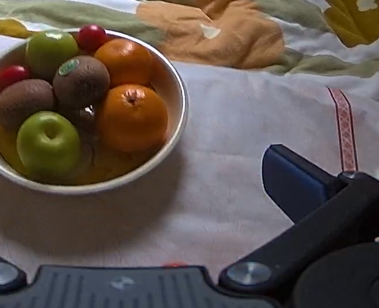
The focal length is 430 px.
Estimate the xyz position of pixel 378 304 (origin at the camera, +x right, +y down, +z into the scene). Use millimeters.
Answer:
(28, 23, 56)

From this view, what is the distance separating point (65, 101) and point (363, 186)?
29.5 centimetres

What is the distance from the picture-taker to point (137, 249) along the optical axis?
33.4 cm

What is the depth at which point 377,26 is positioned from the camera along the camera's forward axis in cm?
79.9

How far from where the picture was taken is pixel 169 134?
37.3cm

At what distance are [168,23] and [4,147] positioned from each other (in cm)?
48.1

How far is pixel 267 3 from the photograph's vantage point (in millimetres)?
815

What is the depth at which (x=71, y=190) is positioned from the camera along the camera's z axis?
12.41 inches

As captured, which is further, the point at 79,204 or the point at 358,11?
the point at 358,11

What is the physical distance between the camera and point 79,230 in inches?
13.23

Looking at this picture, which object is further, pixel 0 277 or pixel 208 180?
pixel 208 180

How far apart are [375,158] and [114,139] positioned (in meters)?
0.253

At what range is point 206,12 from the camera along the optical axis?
82.3 cm

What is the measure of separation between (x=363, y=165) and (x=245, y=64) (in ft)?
1.290

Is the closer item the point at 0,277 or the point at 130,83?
the point at 0,277

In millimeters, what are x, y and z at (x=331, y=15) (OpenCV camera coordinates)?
(306, -274, 845)

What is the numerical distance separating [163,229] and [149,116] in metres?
0.093

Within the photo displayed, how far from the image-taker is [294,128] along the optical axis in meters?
0.428

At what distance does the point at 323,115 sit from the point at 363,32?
0.474 metres

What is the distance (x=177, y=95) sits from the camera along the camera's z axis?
1.303ft

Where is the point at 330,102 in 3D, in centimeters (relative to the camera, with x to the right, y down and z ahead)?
(15.1, -4.9, 44.4)

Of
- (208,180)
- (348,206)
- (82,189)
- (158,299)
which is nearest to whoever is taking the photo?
(158,299)

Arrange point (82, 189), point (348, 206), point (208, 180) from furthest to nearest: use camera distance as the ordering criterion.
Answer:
point (208, 180), point (82, 189), point (348, 206)
